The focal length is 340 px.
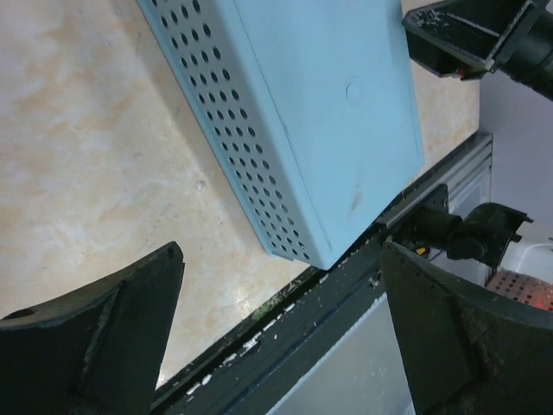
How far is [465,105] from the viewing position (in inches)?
24.15

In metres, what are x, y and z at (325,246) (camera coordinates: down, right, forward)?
(0.035, 0.040, 0.303)

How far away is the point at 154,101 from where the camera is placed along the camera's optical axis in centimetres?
26.7

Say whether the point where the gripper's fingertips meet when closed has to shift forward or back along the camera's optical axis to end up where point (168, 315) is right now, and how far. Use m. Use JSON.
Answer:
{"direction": "back", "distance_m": 0.019}

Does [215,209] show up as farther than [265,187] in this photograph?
Yes

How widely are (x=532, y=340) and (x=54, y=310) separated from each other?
0.098 meters

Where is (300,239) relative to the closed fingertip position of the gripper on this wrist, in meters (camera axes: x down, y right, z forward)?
(0.009, 0.017, 0.156)

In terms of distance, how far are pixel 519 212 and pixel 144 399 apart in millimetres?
523

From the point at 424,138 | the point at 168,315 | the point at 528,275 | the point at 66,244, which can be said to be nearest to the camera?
the point at 168,315

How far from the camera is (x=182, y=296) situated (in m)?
0.321

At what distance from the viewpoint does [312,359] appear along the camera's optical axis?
467 millimetres

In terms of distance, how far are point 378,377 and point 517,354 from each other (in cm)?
62.5

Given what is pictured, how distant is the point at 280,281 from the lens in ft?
1.319

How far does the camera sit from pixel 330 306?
473 millimetres

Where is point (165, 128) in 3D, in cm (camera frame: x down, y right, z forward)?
(-6.6, -9.5, 27.7)

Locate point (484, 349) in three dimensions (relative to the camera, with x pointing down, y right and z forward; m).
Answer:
(0.031, 0.044, 0.072)

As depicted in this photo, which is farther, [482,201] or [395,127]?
[482,201]

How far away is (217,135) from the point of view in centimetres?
28.9

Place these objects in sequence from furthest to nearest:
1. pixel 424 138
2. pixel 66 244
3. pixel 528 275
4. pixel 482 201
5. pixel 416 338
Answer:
pixel 482 201 → pixel 424 138 → pixel 528 275 → pixel 66 244 → pixel 416 338

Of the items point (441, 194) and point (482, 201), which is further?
point (482, 201)

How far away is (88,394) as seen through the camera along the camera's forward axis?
7.7cm

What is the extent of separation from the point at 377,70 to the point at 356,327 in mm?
382

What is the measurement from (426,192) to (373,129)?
0.320m

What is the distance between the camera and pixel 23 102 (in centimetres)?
21.6

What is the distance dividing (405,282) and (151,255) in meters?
0.094

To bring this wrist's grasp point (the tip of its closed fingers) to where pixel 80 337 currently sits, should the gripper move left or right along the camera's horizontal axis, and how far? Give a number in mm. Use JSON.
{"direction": "left", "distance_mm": 45}

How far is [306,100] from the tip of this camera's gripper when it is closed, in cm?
14.3
